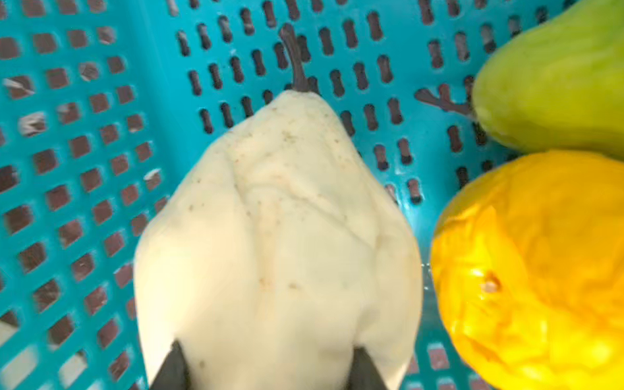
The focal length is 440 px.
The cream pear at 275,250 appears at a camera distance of 8.8 cm.
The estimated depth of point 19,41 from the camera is 11.5 cm.
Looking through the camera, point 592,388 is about 12.4 cm away.
